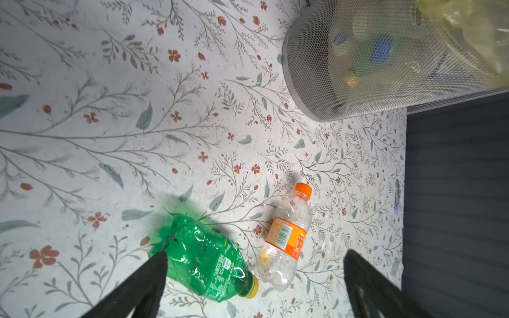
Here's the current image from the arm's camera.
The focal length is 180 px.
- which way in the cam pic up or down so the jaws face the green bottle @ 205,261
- down
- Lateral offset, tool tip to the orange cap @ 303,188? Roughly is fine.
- 84 mm right
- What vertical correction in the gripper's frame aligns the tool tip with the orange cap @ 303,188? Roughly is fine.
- 94 mm down
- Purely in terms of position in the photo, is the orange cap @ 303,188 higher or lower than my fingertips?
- higher
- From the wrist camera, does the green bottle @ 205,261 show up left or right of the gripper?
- left
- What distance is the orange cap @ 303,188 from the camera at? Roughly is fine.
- 308 mm
